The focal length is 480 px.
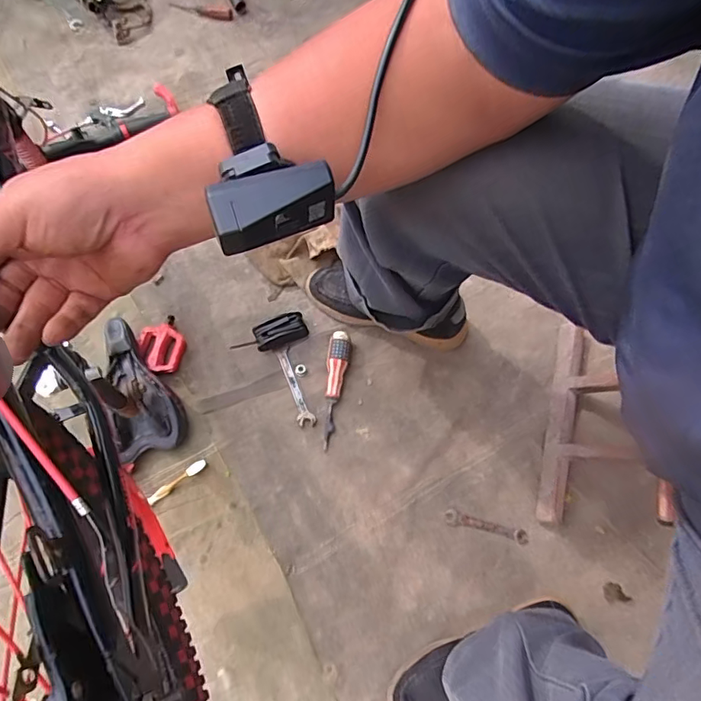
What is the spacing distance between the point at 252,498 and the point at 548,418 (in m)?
0.476

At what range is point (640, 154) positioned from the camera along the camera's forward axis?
1.174 ft

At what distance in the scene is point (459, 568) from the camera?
68.6 centimetres

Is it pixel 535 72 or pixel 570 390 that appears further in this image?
pixel 570 390

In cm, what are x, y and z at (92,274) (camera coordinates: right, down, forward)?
(-17.0, -4.8, 31.8)

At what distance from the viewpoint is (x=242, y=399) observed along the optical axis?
0.765 m

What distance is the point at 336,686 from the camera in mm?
620

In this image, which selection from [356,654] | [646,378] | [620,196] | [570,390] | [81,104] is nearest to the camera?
[646,378]

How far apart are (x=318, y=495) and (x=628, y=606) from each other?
0.463 m

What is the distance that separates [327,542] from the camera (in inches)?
27.01

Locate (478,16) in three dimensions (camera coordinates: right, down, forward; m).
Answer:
(0.064, -0.166, 0.261)

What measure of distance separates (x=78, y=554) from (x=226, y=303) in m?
0.567

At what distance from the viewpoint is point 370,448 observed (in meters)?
0.744

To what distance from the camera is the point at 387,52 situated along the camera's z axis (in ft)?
0.896

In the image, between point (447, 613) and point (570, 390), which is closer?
point (447, 613)

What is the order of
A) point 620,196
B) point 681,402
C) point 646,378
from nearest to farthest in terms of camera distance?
point 681,402
point 646,378
point 620,196

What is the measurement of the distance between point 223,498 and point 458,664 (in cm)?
38.8

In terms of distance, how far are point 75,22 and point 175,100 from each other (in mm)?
356

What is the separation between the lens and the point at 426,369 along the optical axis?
2.617ft

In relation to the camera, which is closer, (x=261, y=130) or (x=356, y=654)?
(x=261, y=130)

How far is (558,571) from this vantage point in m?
0.684

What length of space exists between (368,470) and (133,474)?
35.7cm

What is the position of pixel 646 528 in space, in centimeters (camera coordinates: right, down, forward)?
(43.6, 26.6, 70.7)
